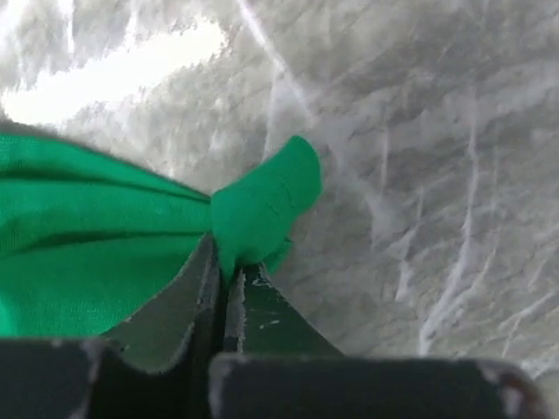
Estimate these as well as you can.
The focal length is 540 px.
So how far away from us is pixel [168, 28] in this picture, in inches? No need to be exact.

5 in.

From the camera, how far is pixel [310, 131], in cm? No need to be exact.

15 cm.

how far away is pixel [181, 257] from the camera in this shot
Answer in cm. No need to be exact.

16 cm.

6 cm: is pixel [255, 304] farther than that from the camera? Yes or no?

Yes.

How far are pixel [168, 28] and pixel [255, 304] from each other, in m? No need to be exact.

0.08 m.

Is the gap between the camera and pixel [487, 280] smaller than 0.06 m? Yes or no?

No.

